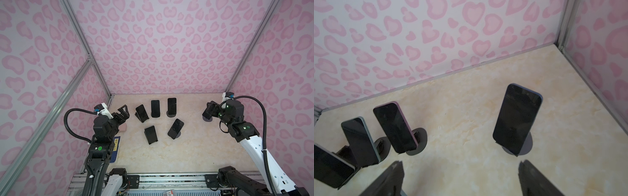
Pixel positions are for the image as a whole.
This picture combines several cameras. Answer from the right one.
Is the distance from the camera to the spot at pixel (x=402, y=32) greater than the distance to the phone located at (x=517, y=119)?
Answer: yes
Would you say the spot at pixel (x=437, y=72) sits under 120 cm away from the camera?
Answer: yes
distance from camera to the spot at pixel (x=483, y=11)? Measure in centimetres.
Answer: 44.6 cm
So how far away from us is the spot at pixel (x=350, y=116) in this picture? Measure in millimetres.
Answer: 598 mm
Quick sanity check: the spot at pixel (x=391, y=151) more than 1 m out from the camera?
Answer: no
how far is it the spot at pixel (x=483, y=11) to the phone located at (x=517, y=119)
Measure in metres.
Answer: 0.338 m
